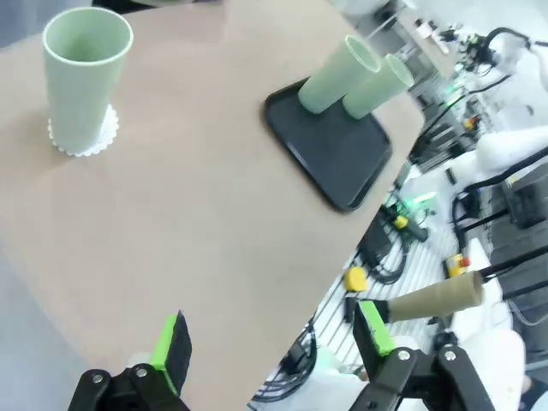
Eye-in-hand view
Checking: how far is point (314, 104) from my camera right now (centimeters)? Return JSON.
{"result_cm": 58.2}
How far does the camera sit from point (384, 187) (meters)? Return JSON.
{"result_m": 0.664}
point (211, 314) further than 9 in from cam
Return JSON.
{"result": true}
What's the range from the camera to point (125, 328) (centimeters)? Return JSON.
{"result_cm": 29.0}
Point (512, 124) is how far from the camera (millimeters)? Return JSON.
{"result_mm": 1917}
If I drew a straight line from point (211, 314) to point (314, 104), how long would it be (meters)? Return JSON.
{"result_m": 0.431}
